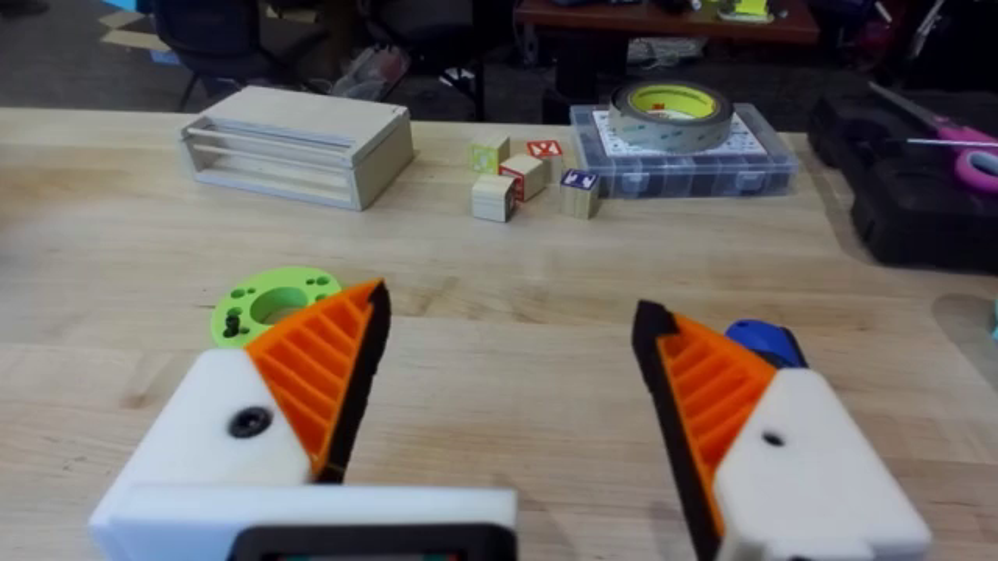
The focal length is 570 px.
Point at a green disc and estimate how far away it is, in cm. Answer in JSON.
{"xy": [278, 290], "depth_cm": 40.1}
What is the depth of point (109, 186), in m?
0.54
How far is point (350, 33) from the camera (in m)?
2.86
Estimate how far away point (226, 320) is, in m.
0.38
